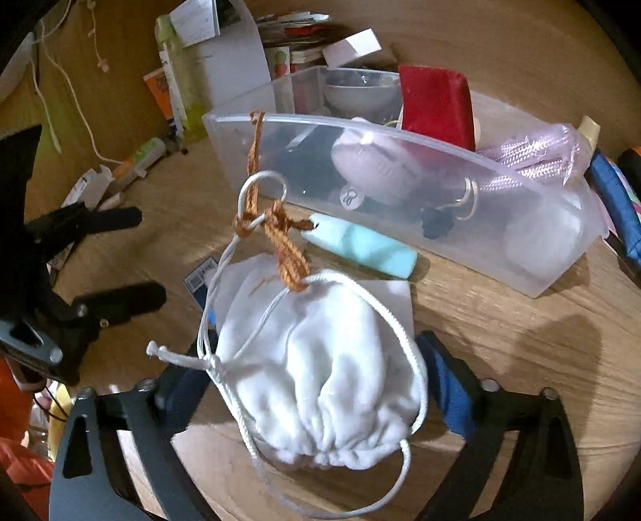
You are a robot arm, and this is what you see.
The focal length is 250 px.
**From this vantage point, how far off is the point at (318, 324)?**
0.087 m

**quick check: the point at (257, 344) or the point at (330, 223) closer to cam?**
the point at (257, 344)

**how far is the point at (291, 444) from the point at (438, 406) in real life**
0.055 m

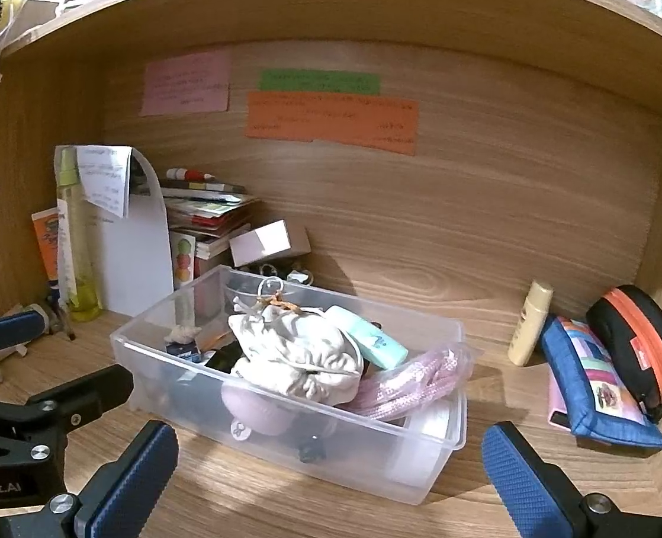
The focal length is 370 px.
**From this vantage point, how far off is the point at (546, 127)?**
0.342 m

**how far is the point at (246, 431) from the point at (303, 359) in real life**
0.081 m

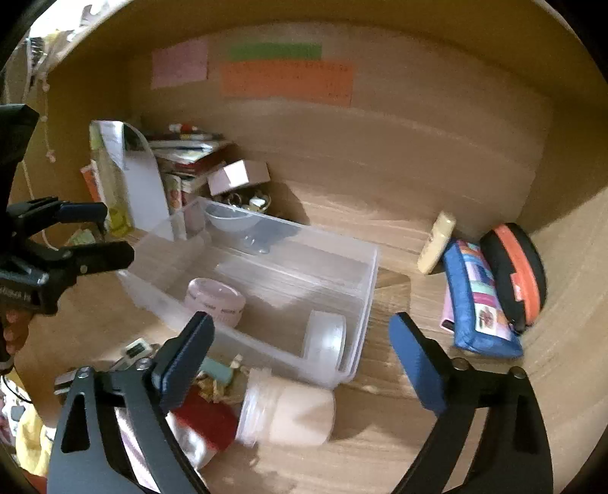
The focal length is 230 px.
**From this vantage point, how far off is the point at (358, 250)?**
0.268 m

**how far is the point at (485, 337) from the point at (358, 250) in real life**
0.189 m

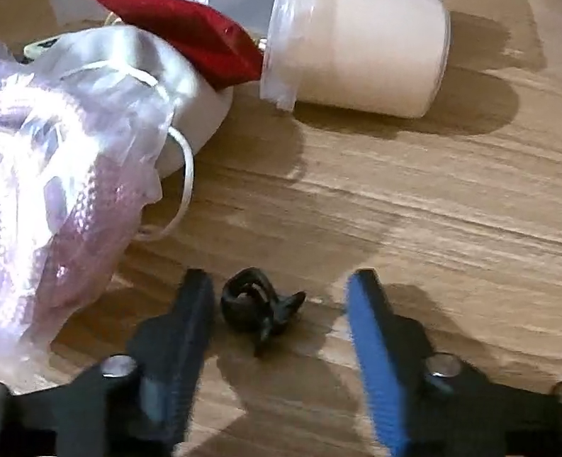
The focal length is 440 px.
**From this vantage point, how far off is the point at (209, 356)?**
0.122 m

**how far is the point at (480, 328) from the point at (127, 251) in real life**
0.118 m

